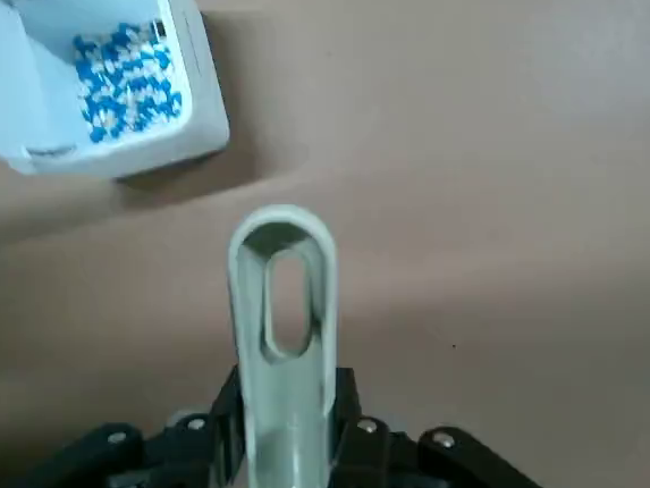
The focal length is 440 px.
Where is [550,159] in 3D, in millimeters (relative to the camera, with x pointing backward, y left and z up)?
(-409, -209, 78)

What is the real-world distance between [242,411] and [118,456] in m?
0.04

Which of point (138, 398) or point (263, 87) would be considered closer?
point (263, 87)

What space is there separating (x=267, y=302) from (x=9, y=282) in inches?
16.87

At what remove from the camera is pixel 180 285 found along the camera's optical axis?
43.7 cm

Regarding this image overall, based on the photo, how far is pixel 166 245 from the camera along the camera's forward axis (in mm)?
435

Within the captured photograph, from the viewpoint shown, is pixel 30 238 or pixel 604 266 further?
pixel 30 238

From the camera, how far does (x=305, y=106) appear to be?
1.371ft

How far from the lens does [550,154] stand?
409mm

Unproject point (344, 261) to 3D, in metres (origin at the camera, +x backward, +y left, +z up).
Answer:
(-0.427, -0.019, -0.017)

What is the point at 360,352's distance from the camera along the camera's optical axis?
17.03 inches

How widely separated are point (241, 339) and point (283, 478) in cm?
4.8

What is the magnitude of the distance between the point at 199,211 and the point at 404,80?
0.23 m

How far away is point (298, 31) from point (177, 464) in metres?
0.41

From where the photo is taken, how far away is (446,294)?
42.4cm

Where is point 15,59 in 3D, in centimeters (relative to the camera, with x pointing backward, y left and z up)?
(-32.3, 23.1, 13.8)

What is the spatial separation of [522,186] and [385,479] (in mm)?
386

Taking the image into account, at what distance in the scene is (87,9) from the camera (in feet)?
1.22

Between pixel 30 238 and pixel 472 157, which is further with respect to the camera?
pixel 30 238

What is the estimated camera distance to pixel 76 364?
448mm

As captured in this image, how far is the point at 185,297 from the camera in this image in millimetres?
437
